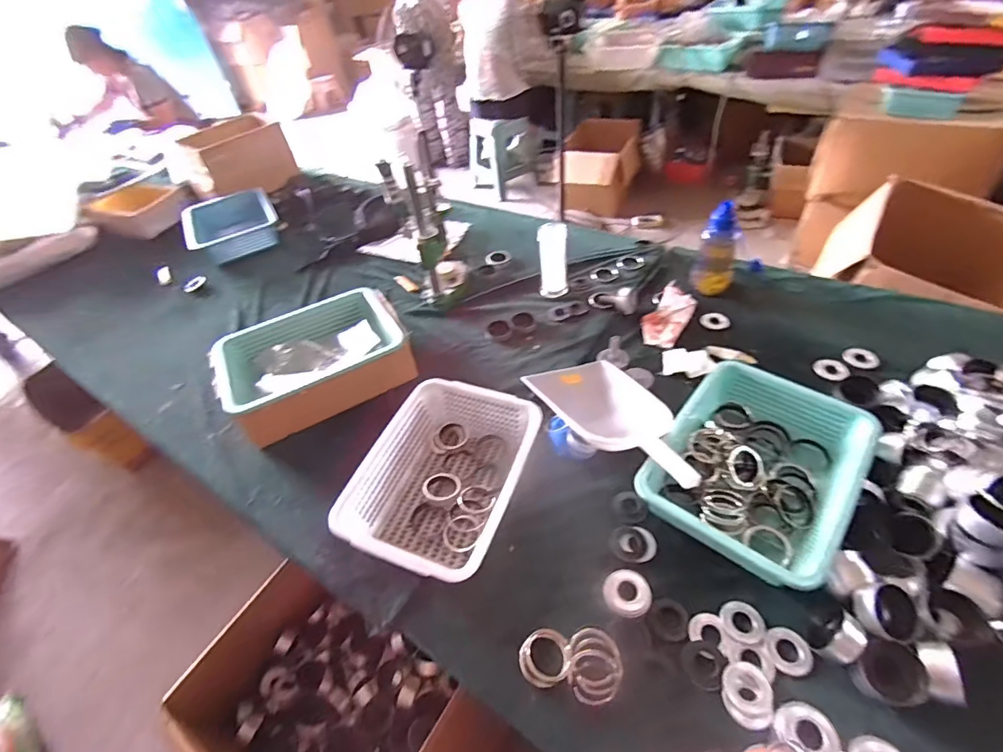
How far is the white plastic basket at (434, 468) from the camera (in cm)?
83.8
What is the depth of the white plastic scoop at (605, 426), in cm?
88.2
